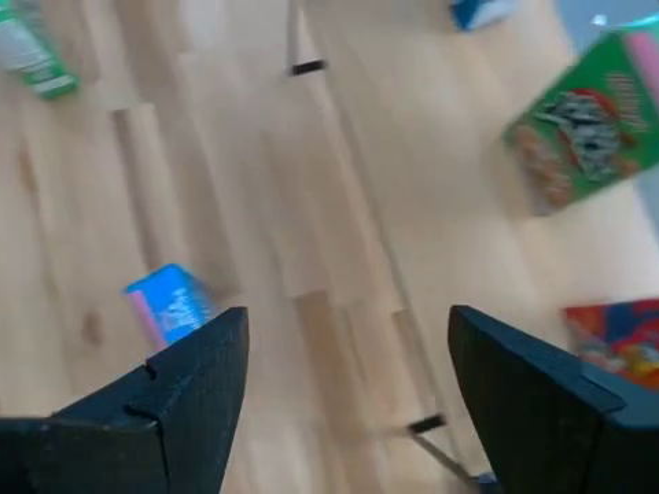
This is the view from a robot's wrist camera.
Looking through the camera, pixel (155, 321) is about 31 cm away.
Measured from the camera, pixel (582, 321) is 30 cm away.
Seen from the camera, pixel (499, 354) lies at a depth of 8 cm.
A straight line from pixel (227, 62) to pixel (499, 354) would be 50 cm long.
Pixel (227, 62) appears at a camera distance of 50 cm.
